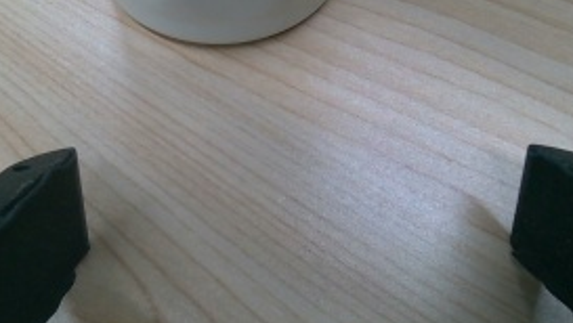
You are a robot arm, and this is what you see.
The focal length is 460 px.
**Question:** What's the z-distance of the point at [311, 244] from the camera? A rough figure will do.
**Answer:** approximately 10 centimetres

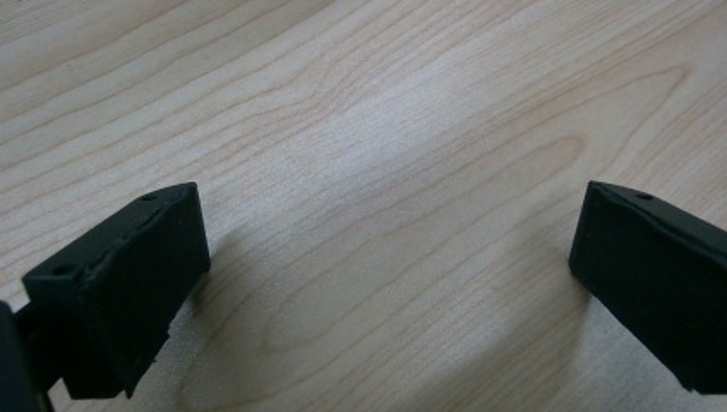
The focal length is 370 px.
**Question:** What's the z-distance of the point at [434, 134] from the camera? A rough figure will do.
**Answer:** approximately 11 centimetres

